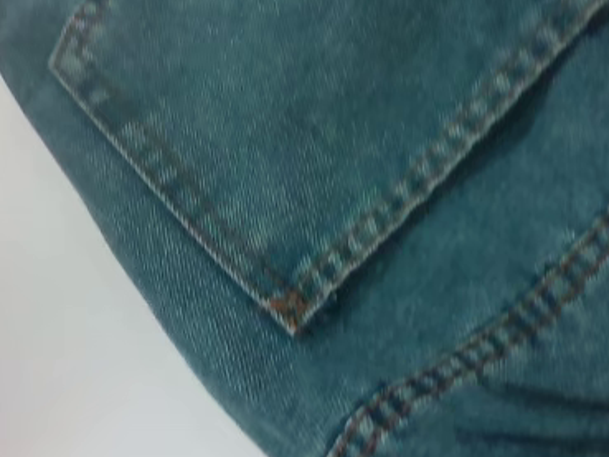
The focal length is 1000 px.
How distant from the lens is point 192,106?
274 millimetres

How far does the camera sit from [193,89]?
0.275 m

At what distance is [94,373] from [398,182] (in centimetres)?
10.0

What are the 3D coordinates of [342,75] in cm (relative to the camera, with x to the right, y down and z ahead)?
(1.0, -4.0, 25.7)

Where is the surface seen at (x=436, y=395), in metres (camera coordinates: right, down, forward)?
(0.030, 0.038, 0.228)

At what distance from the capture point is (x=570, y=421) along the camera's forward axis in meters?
0.215

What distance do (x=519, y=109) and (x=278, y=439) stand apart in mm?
99

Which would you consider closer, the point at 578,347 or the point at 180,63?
the point at 578,347

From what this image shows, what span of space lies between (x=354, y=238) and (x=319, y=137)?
0.095 feet

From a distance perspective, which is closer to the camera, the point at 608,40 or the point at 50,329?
the point at 608,40

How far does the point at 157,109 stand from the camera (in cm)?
27.9

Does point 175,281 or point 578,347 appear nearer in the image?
point 578,347

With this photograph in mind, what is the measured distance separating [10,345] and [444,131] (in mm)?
139

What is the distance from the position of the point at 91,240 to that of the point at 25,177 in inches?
1.28

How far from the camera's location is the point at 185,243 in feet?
0.875

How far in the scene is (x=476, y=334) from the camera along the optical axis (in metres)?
0.228

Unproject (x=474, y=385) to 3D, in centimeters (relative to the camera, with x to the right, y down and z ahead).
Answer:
(3.8, 3.5, 22.4)

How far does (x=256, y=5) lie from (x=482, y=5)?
0.063m

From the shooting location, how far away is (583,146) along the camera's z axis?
0.745 feet

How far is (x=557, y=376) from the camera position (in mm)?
217

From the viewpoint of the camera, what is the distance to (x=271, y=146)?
0.858 feet
